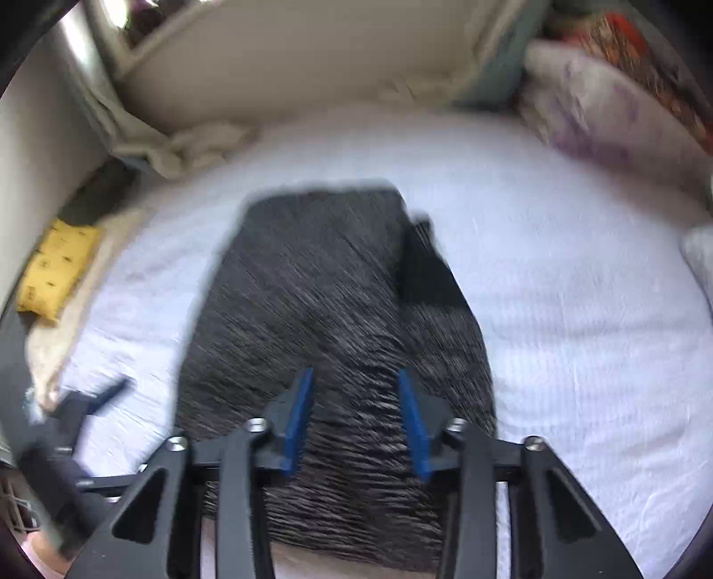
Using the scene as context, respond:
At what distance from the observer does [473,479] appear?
0.176 ft

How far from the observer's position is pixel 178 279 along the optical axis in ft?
1.181

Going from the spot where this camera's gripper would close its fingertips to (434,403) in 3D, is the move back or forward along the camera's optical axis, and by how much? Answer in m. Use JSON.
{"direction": "back", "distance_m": 0.038}

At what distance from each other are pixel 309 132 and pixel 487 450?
62.5 cm

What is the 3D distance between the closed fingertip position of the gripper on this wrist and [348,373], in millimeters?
30

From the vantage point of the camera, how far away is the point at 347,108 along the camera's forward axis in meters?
0.550

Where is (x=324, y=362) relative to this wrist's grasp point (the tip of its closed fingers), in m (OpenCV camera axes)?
(-0.019, -0.001, 0.037)

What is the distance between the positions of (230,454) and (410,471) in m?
0.099

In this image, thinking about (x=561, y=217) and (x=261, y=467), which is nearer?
(x=261, y=467)

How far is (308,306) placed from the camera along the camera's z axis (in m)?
0.191

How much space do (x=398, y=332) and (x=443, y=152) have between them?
0.960ft

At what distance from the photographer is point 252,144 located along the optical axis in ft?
1.900

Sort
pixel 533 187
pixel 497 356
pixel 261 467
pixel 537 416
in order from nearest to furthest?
pixel 261 467, pixel 537 416, pixel 497 356, pixel 533 187

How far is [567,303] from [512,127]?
349mm

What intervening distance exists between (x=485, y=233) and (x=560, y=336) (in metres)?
0.117

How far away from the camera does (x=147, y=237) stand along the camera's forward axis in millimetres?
499

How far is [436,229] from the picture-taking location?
9.73 inches

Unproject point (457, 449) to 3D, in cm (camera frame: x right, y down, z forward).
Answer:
(3.1, 4.2, 6.9)

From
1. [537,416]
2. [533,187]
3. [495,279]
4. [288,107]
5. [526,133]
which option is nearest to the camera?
[537,416]

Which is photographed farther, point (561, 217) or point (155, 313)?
point (155, 313)

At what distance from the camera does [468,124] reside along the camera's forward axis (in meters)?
0.361

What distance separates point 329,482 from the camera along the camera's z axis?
0.130 m

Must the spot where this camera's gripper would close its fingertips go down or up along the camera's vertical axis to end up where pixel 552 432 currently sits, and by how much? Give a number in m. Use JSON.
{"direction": "down", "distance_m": 0.044}

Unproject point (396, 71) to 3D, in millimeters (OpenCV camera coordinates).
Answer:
(114, -606, 517)

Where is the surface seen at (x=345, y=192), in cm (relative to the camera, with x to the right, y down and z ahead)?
(-0.8, -11.2, 26.0)

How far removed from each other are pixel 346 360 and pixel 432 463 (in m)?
0.101

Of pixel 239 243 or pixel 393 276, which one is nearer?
pixel 393 276
